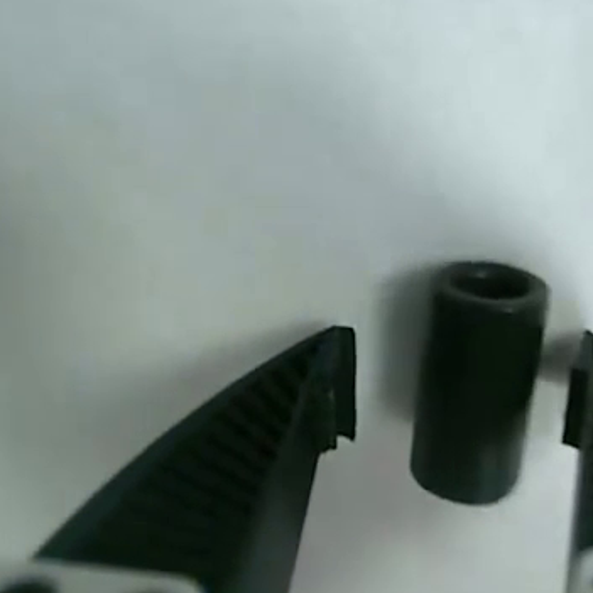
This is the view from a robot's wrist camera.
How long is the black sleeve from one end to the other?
Around 1.6 inches.

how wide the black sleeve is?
Around 0.7 inches.

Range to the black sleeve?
Around 4.7 inches.

